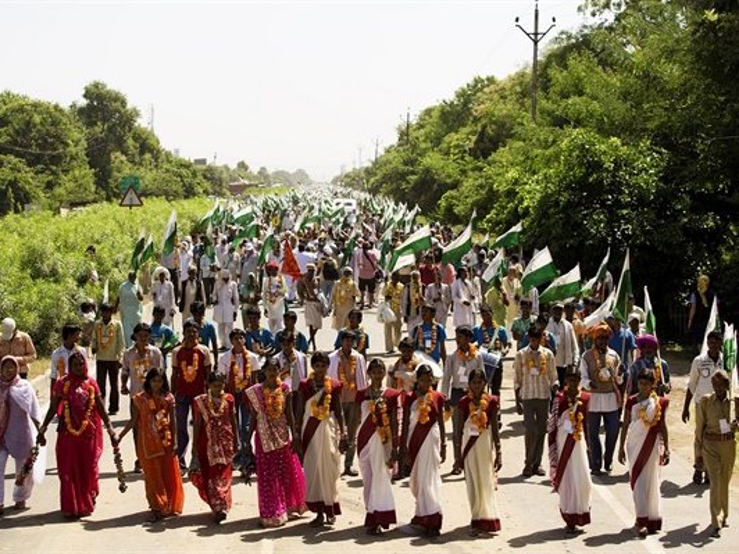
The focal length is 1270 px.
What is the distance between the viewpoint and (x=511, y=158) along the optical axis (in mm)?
41178

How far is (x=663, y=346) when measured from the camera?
23.0 meters

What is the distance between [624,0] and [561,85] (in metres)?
13.1

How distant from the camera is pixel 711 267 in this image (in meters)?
23.9

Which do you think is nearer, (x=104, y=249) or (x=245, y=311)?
(x=245, y=311)

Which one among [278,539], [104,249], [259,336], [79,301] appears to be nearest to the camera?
[278,539]

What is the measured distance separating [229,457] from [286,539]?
928mm

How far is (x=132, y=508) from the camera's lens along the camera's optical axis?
430 inches

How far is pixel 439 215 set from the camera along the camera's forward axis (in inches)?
2039

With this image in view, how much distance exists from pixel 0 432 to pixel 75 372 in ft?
2.97

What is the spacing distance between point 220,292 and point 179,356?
7.58 m

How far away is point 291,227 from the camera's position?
48251mm

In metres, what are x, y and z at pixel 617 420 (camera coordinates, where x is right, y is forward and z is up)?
(2.43, 12.47, -1.40)

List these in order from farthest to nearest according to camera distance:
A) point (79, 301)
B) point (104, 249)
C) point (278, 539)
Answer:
point (104, 249) > point (79, 301) > point (278, 539)

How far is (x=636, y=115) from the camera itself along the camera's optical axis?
1169 inches

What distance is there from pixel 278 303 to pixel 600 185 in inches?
327

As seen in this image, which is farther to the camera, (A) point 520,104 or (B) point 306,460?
(A) point 520,104

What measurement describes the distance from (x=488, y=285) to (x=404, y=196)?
49113mm

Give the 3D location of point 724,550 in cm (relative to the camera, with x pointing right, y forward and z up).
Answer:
(275, 987, -212)

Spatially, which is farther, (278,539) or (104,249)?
(104,249)

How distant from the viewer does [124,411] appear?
618 inches

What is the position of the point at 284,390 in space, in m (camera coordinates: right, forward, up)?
(-0.71, 10.54, -0.95)

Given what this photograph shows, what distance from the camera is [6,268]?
752 inches
